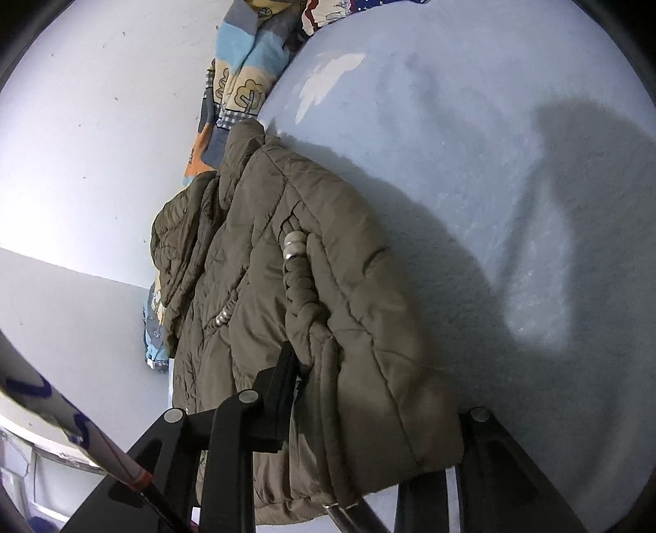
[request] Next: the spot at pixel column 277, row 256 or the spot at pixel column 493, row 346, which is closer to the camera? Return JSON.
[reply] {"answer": "spot at pixel column 493, row 346"}
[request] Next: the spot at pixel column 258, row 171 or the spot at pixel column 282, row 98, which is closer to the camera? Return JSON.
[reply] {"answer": "spot at pixel column 258, row 171"}
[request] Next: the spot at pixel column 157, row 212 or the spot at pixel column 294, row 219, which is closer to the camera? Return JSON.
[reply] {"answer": "spot at pixel column 294, row 219"}
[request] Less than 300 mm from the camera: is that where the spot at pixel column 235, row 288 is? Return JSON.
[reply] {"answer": true}
